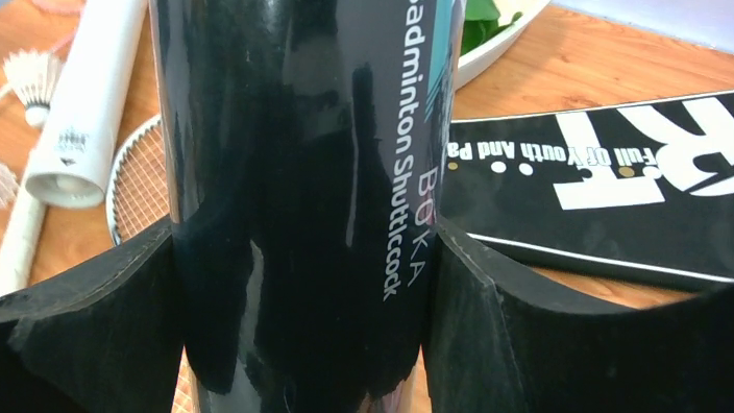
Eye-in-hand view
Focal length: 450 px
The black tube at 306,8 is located 0.089 m from the end effector's fingertips.
